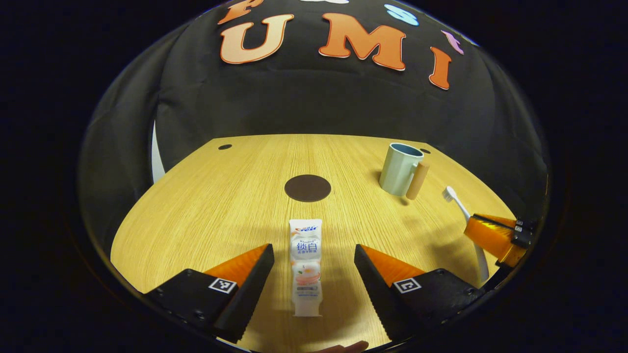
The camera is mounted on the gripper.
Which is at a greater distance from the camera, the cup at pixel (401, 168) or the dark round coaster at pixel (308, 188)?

The dark round coaster

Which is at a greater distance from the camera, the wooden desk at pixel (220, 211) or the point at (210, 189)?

The point at (210, 189)

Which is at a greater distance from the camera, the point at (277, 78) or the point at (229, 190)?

The point at (277, 78)

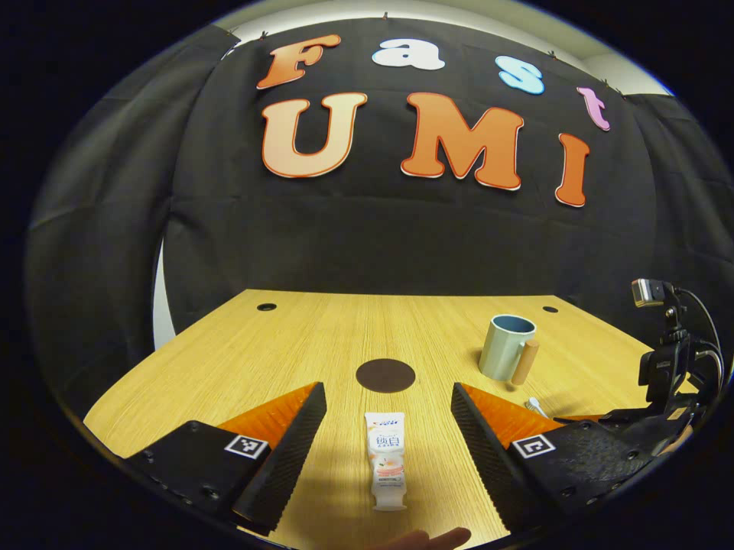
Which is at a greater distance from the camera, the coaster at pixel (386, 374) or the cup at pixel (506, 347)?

The coaster

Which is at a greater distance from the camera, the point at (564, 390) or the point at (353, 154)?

The point at (353, 154)

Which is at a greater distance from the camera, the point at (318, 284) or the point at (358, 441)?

The point at (318, 284)

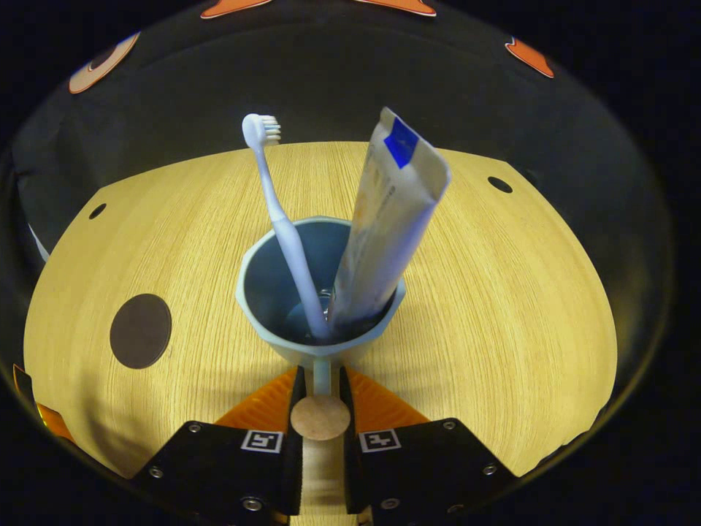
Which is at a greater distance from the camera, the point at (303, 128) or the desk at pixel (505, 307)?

The point at (303, 128)

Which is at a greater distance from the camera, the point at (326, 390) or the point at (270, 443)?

The point at (326, 390)

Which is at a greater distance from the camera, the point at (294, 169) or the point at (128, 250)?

The point at (294, 169)

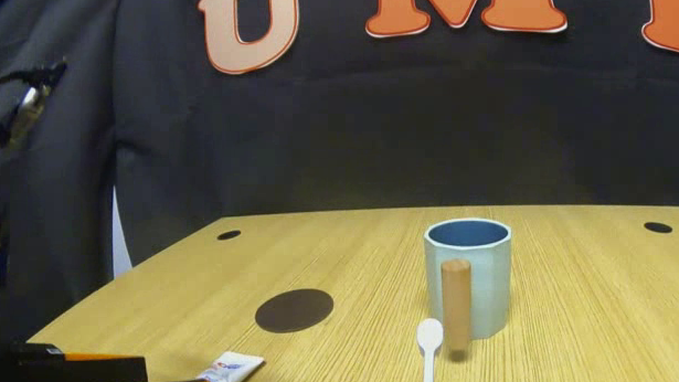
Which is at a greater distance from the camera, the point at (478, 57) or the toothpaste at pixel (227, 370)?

The point at (478, 57)

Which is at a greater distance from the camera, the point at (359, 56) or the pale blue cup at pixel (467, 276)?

The point at (359, 56)

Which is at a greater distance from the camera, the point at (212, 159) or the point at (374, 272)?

The point at (212, 159)

